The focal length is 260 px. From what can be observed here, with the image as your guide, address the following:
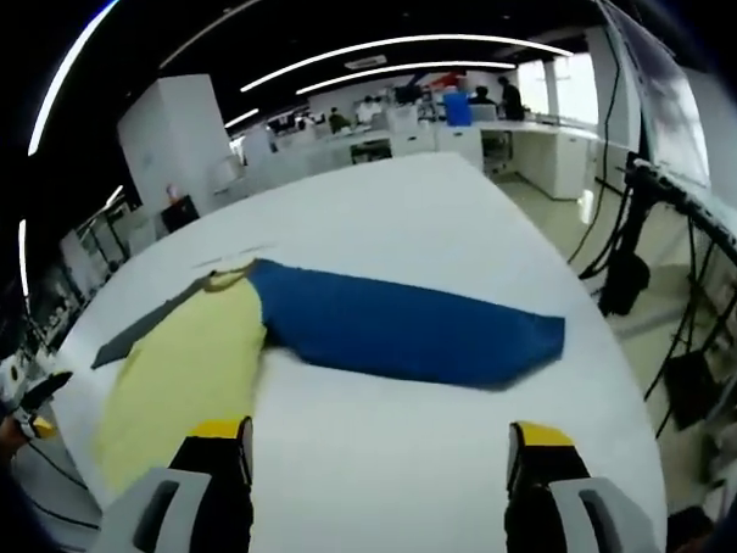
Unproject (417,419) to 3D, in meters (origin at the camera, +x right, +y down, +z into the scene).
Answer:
(0.034, 0.100, 0.161)

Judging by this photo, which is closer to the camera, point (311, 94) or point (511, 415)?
point (511, 415)

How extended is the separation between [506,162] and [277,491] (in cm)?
407.7

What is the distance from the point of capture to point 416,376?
0.615 feet

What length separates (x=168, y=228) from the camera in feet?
7.389

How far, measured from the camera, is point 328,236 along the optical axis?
1.409ft

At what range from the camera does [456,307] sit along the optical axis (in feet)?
0.742

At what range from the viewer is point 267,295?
0.319 meters

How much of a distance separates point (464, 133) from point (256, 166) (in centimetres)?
197.9

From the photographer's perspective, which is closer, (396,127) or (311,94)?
(396,127)

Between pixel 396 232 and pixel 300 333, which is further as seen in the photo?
pixel 396 232

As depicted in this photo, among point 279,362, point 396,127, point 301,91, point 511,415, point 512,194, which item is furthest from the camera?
point 301,91

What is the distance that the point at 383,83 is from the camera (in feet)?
15.043

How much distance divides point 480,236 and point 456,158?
49.8 cm

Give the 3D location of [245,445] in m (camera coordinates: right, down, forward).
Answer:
(-0.048, 0.062, 0.075)

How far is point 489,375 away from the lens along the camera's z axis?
0.552ft

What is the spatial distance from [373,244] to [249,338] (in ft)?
0.687

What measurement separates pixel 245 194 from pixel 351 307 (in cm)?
293.0

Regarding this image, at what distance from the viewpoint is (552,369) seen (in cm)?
15.6

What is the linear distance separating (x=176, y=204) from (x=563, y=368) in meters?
3.182

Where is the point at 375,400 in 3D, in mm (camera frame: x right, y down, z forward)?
(5, 94, 181)

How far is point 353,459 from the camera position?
0.481 ft

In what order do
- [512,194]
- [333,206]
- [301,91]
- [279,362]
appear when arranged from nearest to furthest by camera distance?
[279,362], [333,206], [512,194], [301,91]
